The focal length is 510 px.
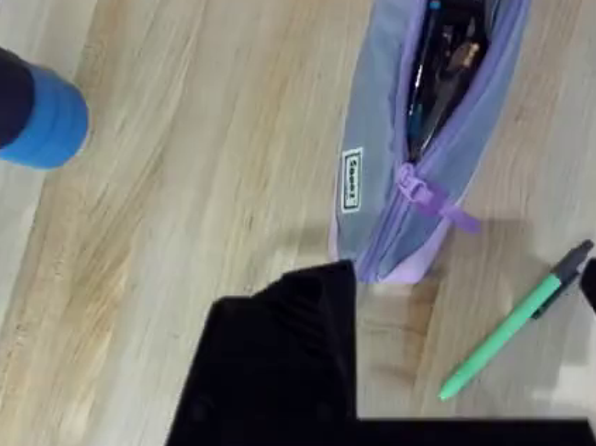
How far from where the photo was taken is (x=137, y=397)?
39.6 centimetres

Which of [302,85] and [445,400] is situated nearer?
[445,400]

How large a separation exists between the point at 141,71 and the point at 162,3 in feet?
0.18

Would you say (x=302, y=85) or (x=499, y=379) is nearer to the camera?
(x=499, y=379)

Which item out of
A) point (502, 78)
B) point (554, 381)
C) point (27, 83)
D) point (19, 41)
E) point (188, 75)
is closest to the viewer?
point (502, 78)

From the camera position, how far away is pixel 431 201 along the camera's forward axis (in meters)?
0.28

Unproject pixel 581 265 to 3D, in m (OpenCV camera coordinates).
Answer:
(0.191, 0.028, 0.329)

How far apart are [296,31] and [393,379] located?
268 millimetres

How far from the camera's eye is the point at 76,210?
42.3cm

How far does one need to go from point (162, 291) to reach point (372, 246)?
0.18 m

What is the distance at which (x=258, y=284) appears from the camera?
1.259 ft

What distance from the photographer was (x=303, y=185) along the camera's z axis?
0.38m

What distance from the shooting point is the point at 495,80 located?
0.27m

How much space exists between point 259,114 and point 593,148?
0.793 feet

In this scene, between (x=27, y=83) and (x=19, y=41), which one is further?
(x=19, y=41)

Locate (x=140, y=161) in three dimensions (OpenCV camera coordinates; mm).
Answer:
(-121, -48, 415)

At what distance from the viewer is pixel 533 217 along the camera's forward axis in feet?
1.12

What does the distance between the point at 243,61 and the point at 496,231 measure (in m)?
0.23

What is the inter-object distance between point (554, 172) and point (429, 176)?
12.8cm

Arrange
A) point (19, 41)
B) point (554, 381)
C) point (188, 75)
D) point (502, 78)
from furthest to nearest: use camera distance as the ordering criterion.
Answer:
1. point (19, 41)
2. point (188, 75)
3. point (554, 381)
4. point (502, 78)

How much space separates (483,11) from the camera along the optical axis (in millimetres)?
333

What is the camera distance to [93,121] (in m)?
0.43

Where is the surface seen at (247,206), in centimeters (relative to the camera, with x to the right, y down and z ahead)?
(-3.7, -1.3, 39.2)
